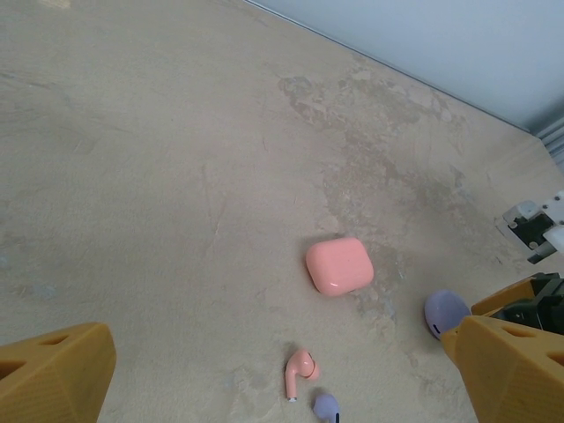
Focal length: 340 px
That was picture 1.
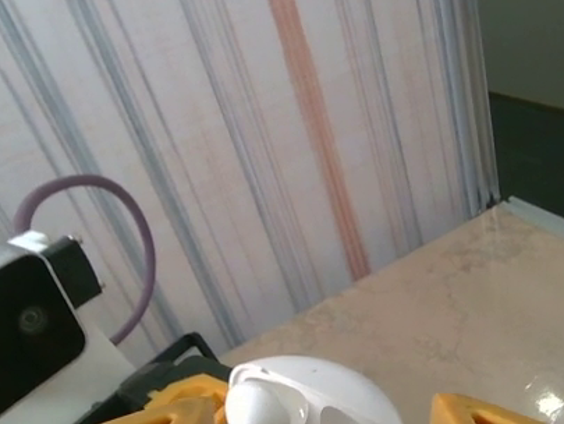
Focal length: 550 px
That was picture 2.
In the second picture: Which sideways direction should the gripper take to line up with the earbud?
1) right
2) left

2

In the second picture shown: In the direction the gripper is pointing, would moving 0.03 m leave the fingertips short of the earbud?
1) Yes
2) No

2

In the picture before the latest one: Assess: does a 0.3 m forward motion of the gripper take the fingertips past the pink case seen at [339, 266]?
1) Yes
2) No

1

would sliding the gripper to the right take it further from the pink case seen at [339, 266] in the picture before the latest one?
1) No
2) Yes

1

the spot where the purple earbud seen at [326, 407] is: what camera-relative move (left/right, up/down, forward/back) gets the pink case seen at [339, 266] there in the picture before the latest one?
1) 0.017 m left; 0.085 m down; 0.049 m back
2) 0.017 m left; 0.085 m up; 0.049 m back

1

